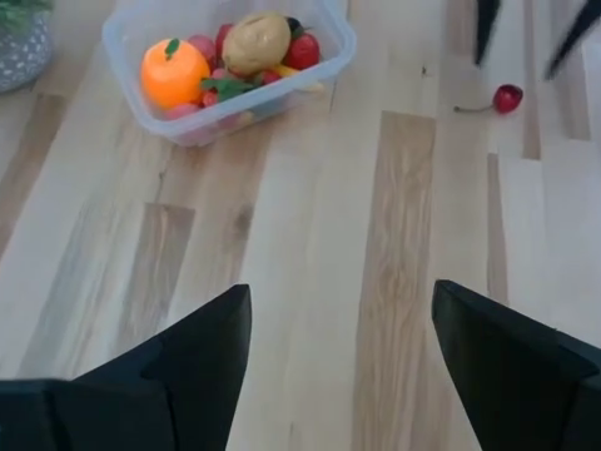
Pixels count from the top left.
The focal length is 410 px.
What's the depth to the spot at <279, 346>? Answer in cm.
~27.7 cm
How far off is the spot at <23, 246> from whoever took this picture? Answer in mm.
~300 mm
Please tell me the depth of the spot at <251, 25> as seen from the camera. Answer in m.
~0.306 m
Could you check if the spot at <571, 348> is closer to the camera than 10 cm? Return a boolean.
true
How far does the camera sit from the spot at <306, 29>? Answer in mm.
~377 mm
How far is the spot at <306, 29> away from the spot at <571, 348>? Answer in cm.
~37.3 cm
